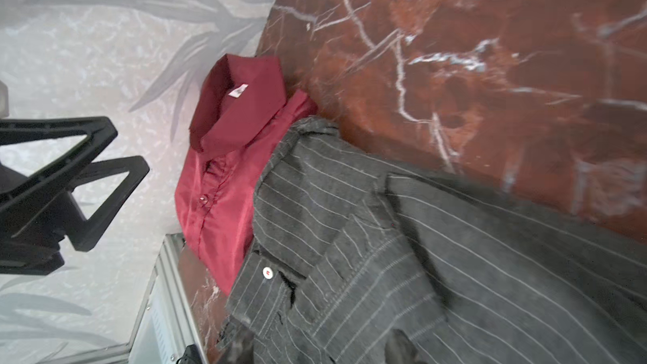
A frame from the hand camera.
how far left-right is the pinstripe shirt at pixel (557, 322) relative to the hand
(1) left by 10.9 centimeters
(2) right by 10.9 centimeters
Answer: 2
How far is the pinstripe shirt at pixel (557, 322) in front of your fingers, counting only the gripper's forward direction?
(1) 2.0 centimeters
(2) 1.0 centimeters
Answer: 1
